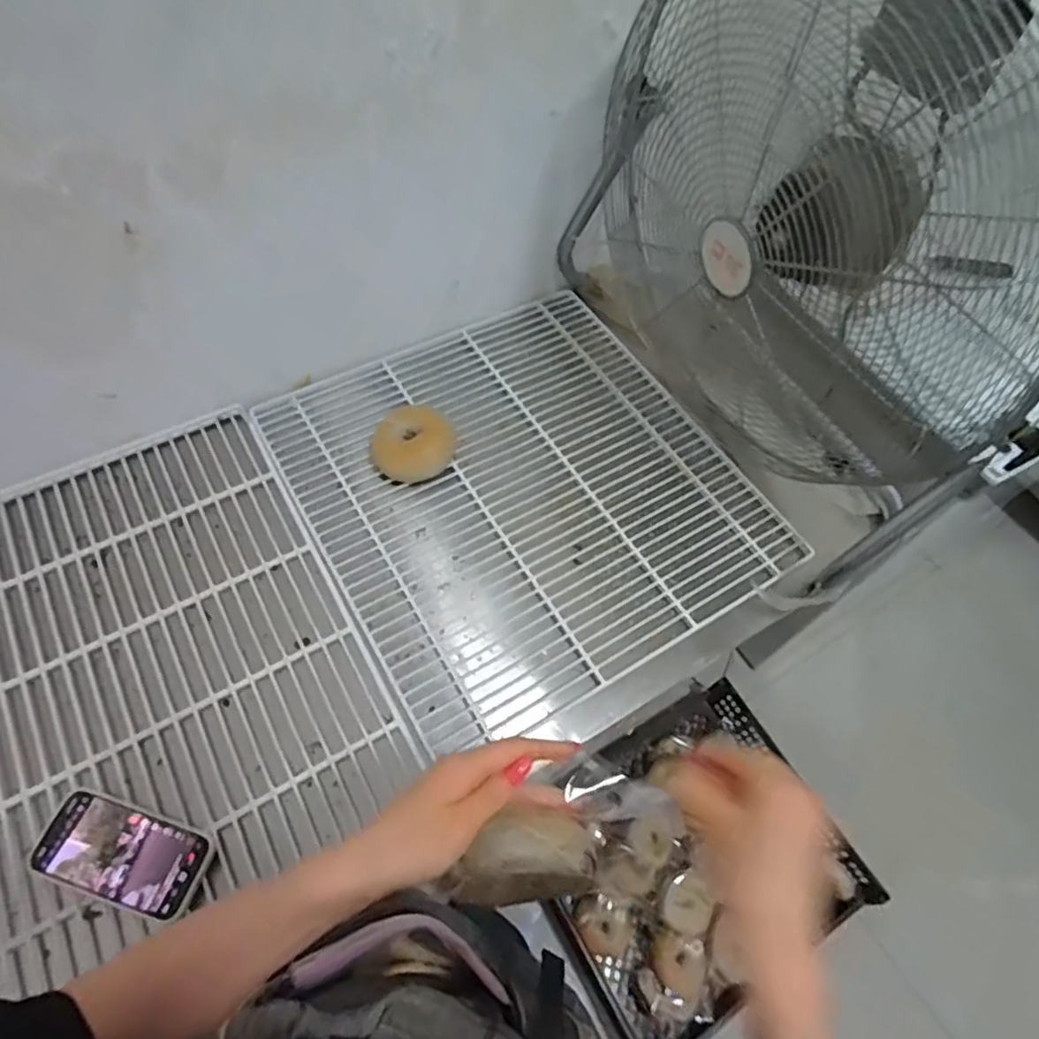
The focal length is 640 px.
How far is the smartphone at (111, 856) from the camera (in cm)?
59.3
